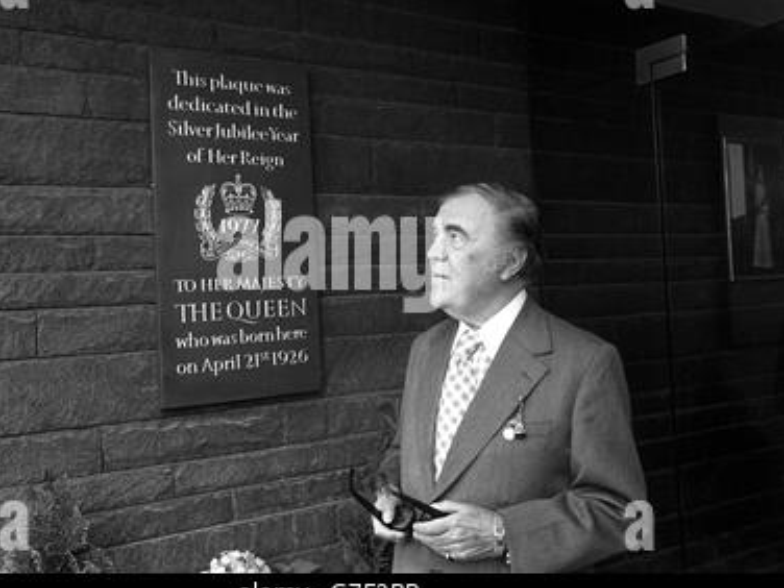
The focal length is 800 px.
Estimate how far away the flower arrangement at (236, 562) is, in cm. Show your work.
Edge pixels: (201, 572), (271, 571)
Actual size ≈ 20.5 cm
Size in pixels = √((271 − 201)² + (572 − 571)²) = 70 px
Distance = focal length × actual size / size in pixels = 800 × 20.5 / 70 = 234.3 cm
